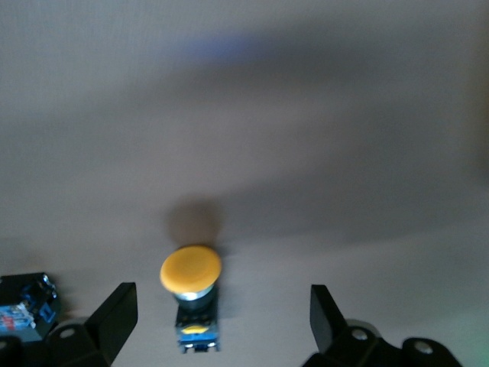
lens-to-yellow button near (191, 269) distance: 19 cm
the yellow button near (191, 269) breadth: 4 cm
